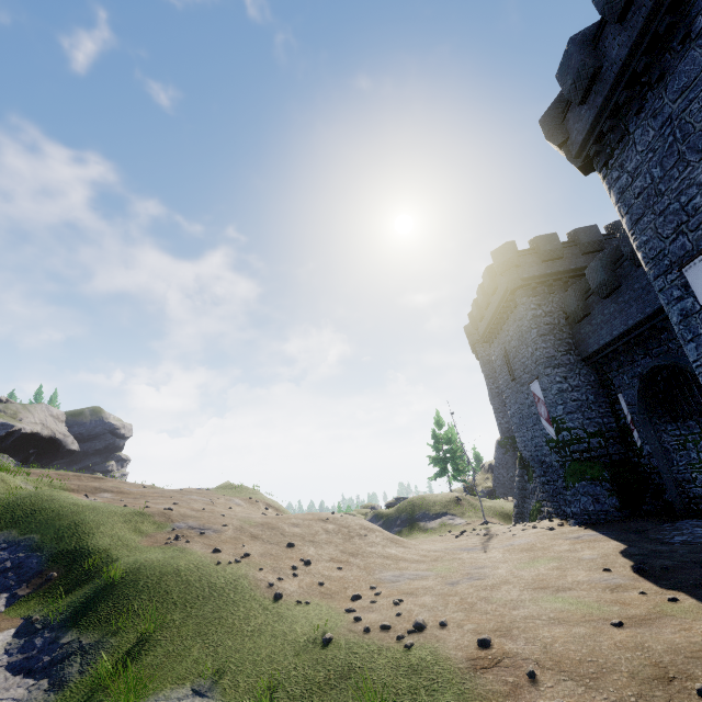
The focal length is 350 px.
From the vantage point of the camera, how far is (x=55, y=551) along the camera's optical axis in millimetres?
13195

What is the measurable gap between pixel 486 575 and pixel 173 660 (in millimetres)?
9158

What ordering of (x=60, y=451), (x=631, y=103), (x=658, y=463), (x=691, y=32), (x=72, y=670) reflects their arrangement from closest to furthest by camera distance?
1. (x=72, y=670)
2. (x=691, y=32)
3. (x=631, y=103)
4. (x=658, y=463)
5. (x=60, y=451)

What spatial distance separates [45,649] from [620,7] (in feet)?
77.7

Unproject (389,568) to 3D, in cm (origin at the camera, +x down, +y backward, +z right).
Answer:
(828, -1334, 148)

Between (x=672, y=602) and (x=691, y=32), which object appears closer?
(x=672, y=602)

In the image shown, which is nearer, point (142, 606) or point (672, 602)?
point (672, 602)

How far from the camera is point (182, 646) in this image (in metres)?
8.53

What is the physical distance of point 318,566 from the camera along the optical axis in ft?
43.0

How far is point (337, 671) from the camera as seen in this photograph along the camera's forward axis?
7242 millimetres

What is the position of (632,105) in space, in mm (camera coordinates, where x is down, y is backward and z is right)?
(-7950, -11383, 9124)

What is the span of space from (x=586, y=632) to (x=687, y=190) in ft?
38.7

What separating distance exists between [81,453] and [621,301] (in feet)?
299

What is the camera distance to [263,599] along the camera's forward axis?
10336mm

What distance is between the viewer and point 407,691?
6.35 m

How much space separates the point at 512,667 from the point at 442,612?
2771mm

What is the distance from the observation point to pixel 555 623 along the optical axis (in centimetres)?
737

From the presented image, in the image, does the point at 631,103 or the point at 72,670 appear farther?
the point at 631,103

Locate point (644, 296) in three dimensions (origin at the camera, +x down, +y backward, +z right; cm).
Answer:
(-238, -1541, 1289)

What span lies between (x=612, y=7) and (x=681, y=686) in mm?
16456

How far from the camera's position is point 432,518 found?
2883 cm

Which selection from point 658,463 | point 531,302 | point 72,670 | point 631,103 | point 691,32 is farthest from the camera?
point 531,302

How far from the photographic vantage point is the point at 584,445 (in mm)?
19734
